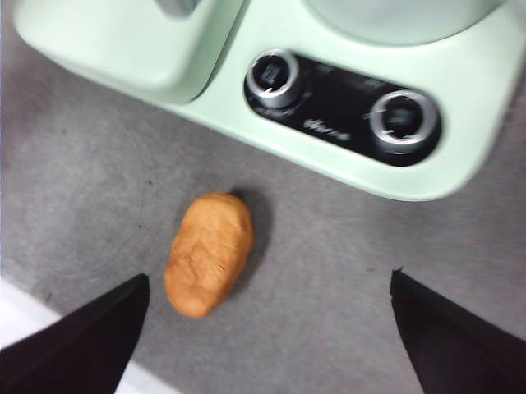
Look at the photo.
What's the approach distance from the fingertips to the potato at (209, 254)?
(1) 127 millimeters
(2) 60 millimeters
(1)
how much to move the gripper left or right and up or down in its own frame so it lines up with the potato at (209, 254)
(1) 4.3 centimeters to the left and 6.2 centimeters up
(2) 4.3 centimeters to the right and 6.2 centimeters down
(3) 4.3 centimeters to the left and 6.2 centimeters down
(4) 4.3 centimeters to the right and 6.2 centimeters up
(3)
